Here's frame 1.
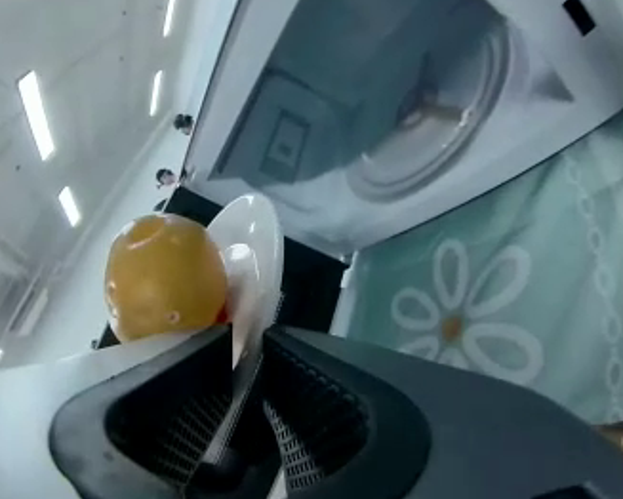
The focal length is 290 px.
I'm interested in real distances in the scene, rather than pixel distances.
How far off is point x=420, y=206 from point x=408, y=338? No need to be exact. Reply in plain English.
Around 12cm.
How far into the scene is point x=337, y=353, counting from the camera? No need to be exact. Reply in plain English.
It's roughly 9cm from the lens.
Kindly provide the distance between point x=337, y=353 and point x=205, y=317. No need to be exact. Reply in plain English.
Best guess: 7cm.
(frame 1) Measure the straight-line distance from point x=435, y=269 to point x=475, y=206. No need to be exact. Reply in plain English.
About 7cm, straight-line.
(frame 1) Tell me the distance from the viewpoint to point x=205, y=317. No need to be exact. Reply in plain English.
Maybe 12cm.
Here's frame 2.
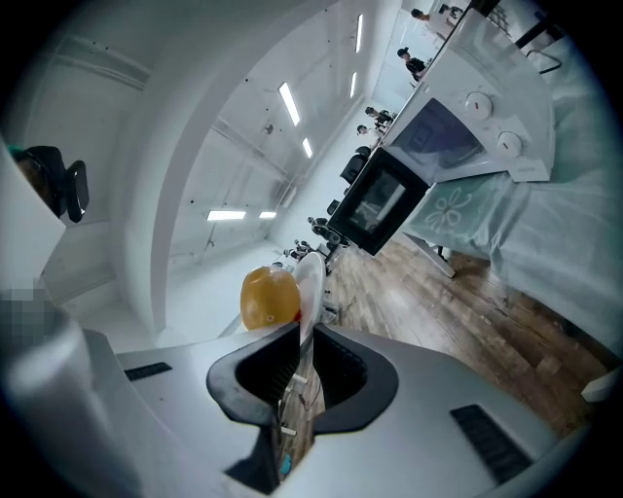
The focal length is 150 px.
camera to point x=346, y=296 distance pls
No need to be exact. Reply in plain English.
Its depth is about 244cm.
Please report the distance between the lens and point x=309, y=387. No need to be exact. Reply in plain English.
Depth: 155cm.
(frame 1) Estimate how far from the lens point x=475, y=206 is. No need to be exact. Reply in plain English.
It's about 24cm away.
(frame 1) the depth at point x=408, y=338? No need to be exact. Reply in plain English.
Looks like 26cm.
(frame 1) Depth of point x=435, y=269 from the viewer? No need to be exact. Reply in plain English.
About 26cm.
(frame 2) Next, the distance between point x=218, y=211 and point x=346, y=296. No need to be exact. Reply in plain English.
Estimated: 287cm.
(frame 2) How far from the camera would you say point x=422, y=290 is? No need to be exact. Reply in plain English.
Around 106cm.
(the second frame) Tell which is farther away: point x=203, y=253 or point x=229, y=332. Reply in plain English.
point x=203, y=253
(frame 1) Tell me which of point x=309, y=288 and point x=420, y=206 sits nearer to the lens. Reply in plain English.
Point x=420, y=206 is closest.
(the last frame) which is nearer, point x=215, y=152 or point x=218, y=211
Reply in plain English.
That would be point x=215, y=152.
